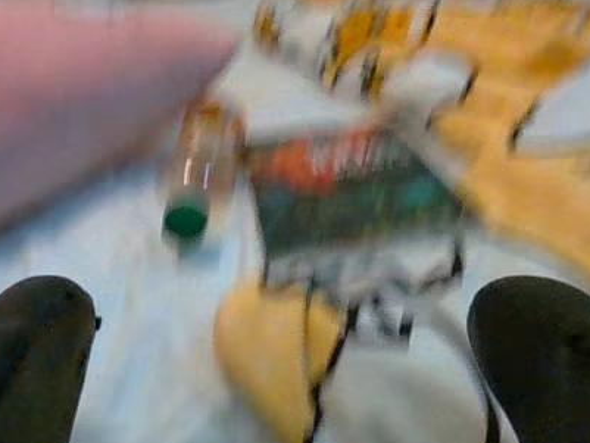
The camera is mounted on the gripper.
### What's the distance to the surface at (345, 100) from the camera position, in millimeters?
644 millimeters

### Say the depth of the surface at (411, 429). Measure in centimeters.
29.7 centimeters

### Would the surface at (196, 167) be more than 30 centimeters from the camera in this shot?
Yes

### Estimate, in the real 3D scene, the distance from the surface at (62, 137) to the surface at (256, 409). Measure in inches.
9.4 inches

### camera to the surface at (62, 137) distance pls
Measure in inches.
16.5 inches

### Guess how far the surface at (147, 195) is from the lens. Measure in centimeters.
47.1 centimeters

